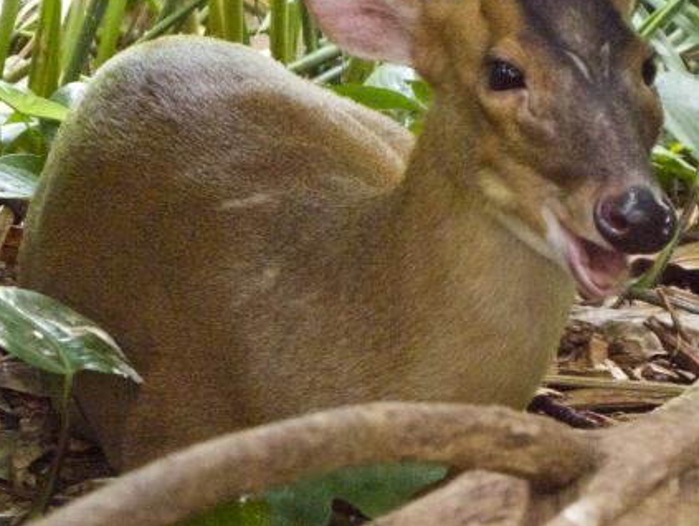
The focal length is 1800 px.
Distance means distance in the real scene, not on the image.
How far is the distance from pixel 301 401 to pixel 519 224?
505mm

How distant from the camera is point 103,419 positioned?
352 centimetres

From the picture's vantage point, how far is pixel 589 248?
2.94 m

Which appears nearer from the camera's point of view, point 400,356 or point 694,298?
point 400,356

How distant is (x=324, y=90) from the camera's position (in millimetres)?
4089

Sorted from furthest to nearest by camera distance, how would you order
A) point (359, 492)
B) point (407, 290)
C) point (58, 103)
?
1. point (58, 103)
2. point (407, 290)
3. point (359, 492)

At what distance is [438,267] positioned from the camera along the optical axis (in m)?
3.17

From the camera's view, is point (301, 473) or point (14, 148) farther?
point (14, 148)

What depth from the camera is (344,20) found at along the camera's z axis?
135 inches

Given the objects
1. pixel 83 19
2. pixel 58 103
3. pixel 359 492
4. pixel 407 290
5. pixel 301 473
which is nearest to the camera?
pixel 301 473

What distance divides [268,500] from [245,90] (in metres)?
1.30

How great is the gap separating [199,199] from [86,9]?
124 centimetres

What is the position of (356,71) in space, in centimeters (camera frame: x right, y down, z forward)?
(2, -52, 487)

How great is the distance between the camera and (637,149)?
2951 millimetres

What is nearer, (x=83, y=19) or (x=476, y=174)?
(x=476, y=174)

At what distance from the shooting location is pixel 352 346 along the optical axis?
3183 mm

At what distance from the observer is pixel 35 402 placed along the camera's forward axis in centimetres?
362

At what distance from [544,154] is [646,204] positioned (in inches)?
9.7

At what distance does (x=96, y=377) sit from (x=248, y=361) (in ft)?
1.39

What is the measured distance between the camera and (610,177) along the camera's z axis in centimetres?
288

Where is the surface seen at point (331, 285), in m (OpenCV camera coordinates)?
(-0.03, 0.04, 3.26)

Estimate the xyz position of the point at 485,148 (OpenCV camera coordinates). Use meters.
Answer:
(0.24, -0.20, 3.13)

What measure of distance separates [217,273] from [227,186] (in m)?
0.20
